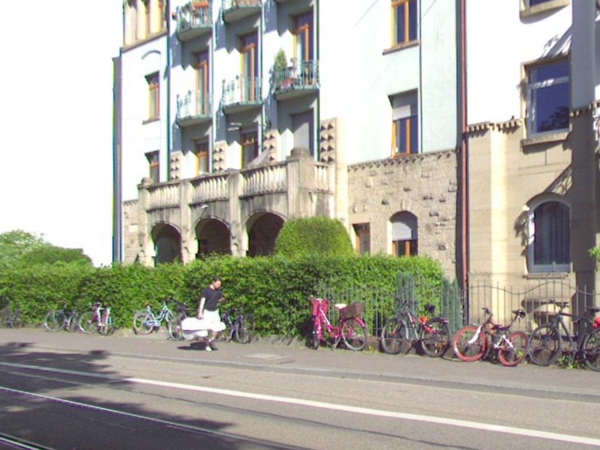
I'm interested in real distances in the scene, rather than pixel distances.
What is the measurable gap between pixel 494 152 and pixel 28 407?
13.9m

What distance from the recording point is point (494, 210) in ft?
64.6

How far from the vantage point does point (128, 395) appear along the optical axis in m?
10.6

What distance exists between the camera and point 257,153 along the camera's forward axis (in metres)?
27.6

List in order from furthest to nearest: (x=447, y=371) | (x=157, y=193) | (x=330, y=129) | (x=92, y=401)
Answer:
(x=157, y=193), (x=330, y=129), (x=447, y=371), (x=92, y=401)

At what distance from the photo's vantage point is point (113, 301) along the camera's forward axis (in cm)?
2309

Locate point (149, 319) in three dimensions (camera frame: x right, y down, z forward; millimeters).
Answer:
(-4496, 2829, 23169)

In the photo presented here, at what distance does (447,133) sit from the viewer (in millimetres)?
21212

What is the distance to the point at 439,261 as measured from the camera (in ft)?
69.4

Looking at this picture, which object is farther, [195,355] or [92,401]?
[195,355]

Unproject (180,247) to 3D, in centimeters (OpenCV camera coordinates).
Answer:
(-427, 83, 2793)

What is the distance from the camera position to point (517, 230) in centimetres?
1931

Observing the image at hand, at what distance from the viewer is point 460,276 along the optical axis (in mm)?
20547

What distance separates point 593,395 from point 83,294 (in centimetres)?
1906

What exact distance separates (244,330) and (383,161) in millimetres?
7852

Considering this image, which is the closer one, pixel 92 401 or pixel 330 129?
pixel 92 401

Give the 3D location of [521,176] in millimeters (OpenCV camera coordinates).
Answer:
(6034, -1325, 19285)

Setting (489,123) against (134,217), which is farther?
(134,217)

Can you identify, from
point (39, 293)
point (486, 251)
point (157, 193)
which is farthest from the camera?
point (157, 193)

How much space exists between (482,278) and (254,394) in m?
10.8

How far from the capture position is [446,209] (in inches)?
829

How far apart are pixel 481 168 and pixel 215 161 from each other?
12369 millimetres

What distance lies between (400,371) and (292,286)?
17.0 ft
